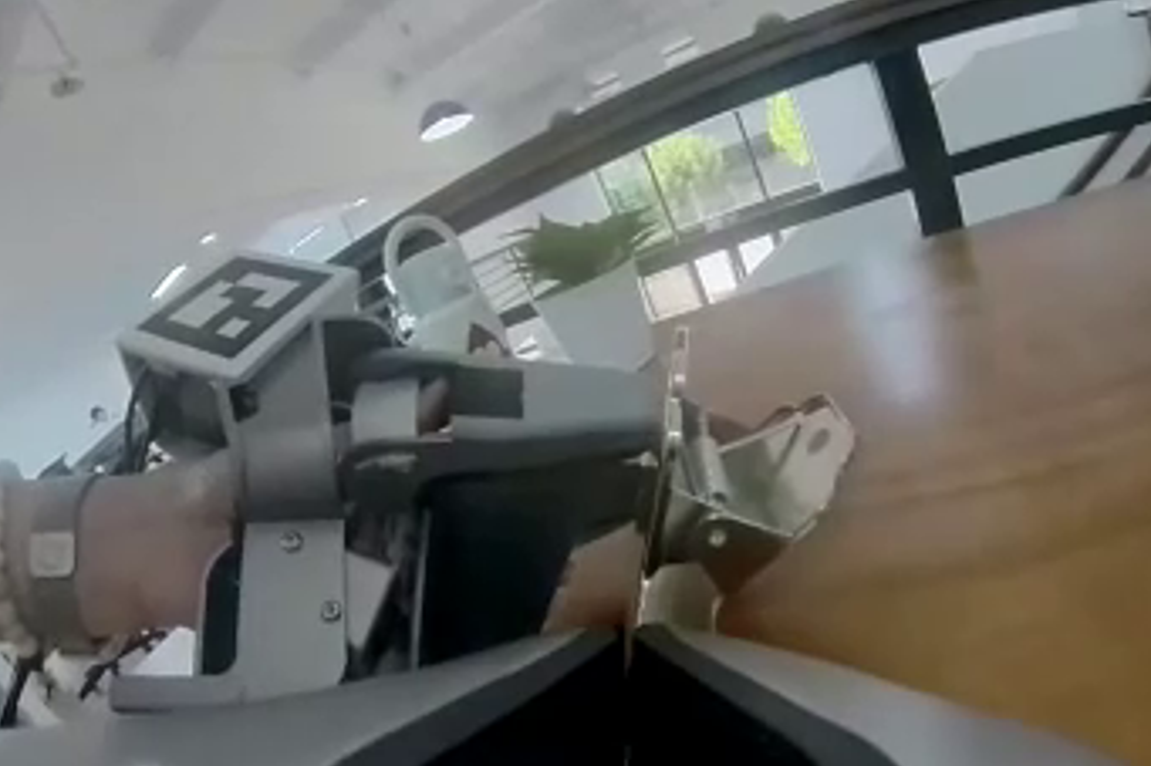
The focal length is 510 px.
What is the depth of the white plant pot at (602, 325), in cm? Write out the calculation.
True size ≈ 8.6 cm
Opposite edges: (558, 343), (647, 310)
Size in pixels = sqrt((647 - 558)^2 + (343 - 310)^2) = 95 px
Depth = focal length * true size / size in pixels = 510 * 8.6 / 95 = 46.2 cm
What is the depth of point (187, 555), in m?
0.116
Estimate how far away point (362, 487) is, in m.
0.142
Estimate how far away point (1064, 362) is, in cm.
21.5
